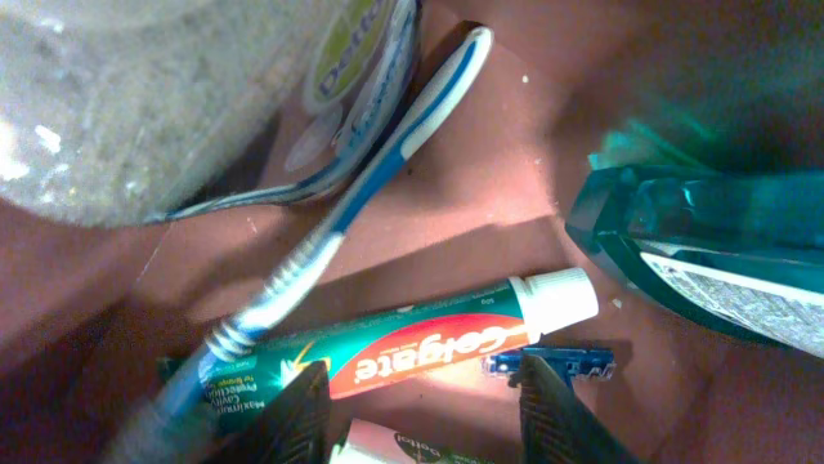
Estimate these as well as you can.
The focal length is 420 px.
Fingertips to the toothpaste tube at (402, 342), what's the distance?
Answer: My estimate: 3.8 centimeters.
